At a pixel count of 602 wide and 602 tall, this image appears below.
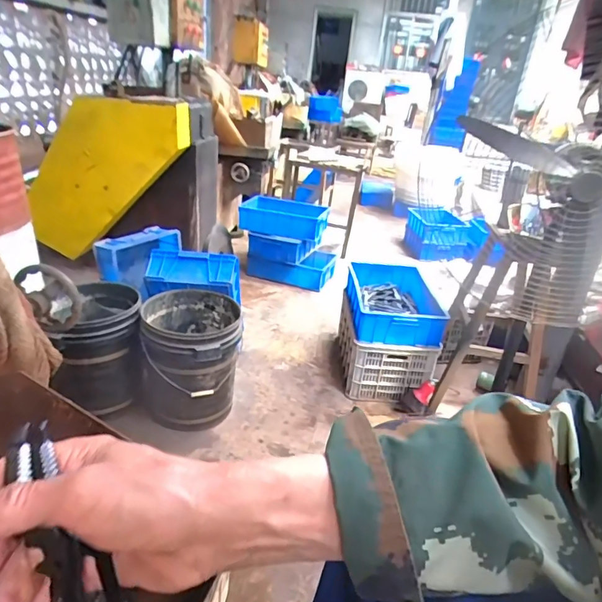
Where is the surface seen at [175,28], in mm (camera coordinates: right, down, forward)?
(-659, -1427, 2394)

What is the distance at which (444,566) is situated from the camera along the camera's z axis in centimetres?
24.4

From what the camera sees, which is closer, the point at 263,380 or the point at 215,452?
the point at 215,452

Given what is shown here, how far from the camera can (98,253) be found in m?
2.08

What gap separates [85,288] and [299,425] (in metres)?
1.05

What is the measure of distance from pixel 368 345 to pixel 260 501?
1.74 meters

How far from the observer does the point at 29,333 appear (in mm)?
598

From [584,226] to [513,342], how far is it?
69.0 centimetres

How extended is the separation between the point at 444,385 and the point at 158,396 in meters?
1.25

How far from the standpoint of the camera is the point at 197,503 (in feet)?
0.75

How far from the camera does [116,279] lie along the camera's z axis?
7.086ft

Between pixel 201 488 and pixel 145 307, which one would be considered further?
pixel 145 307

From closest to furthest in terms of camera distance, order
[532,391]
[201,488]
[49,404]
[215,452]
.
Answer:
[201,488] < [49,404] < [215,452] < [532,391]

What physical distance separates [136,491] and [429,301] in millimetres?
2274

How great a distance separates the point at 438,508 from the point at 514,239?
1.22 metres

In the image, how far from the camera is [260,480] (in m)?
0.25

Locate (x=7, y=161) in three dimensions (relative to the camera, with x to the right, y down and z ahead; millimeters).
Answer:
(-1077, -512, 1677)

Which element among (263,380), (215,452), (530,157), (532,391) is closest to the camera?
(530,157)

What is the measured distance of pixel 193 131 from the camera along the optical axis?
272.4 cm

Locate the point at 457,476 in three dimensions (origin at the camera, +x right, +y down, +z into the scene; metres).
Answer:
(0.087, 0.099, 0.256)

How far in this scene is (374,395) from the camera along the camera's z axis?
2.05 meters

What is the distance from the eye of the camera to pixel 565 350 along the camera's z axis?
6.103ft

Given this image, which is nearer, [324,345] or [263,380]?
[263,380]
